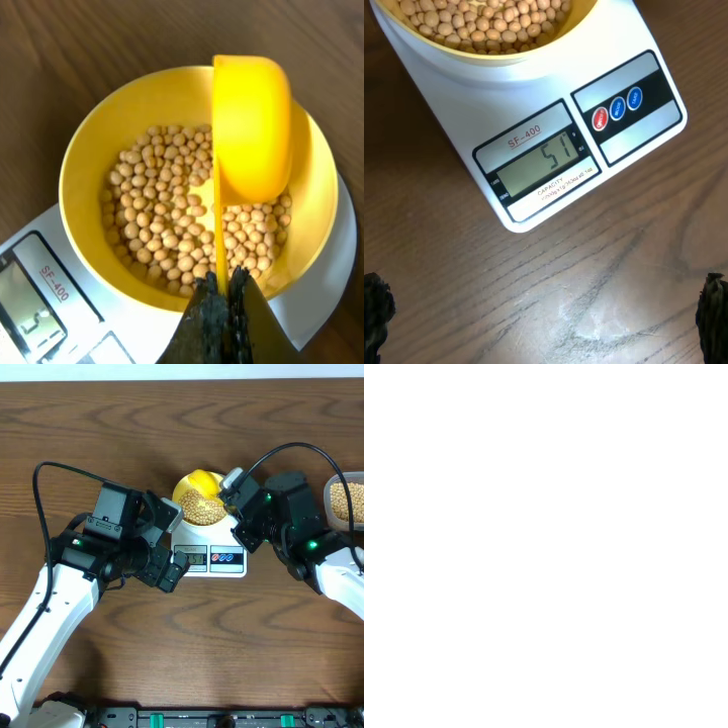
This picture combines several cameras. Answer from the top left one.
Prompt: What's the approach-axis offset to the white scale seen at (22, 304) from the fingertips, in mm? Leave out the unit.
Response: 64

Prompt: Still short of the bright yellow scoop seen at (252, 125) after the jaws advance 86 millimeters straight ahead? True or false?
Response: False

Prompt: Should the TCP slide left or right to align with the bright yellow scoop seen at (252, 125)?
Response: right

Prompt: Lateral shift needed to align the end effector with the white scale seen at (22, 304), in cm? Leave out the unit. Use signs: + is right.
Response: -10.4

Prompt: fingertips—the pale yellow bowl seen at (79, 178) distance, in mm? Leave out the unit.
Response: 94

